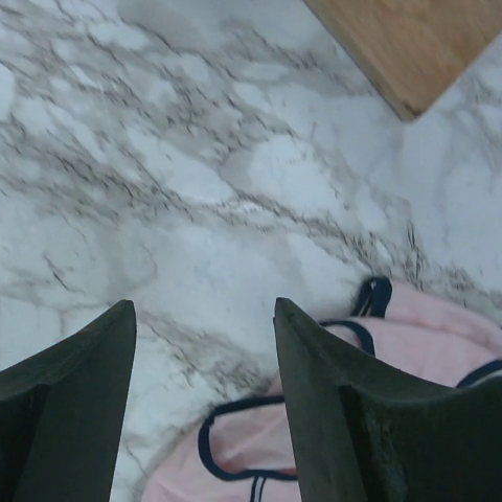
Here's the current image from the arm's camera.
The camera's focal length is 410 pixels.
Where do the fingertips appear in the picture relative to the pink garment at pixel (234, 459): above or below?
above
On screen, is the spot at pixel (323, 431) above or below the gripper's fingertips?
below
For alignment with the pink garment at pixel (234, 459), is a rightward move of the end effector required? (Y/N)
Y
